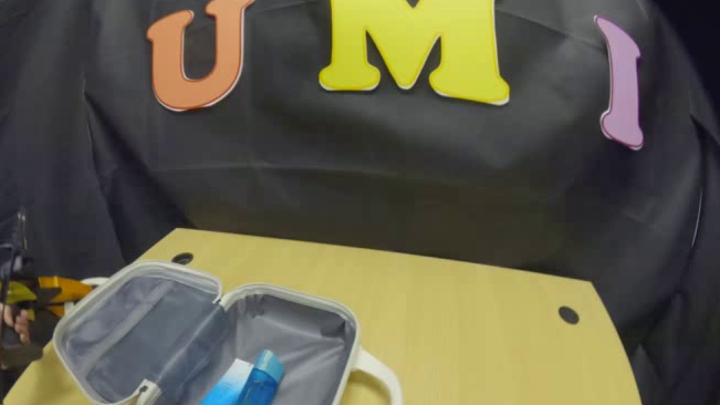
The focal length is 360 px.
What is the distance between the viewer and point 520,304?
628mm

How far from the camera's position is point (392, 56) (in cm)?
70.1

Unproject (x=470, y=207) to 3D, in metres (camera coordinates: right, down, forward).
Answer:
(0.241, 0.001, 0.776)

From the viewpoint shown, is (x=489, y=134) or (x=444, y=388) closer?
(x=444, y=388)

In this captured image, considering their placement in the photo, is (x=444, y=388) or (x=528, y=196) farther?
(x=528, y=196)

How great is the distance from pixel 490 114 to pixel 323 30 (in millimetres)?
384

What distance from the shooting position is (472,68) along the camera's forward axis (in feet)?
2.221

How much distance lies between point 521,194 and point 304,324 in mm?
553

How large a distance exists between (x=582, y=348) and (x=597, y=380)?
0.082 m

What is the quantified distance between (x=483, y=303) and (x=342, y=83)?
1.829 ft

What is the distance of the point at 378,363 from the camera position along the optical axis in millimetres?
434

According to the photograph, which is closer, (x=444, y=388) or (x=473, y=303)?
(x=444, y=388)

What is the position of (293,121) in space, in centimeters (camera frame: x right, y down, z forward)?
(-13.0, -20.0, 74.8)

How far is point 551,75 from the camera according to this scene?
2.105 ft

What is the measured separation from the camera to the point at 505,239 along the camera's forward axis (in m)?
0.786

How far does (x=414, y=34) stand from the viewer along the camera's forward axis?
26.64 inches

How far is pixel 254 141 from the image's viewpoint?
79.0cm
